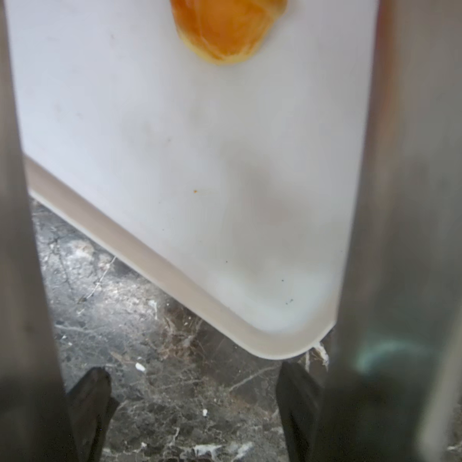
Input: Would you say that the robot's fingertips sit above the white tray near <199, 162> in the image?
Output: No.
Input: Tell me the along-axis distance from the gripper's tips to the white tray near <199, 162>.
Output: It's 73mm.
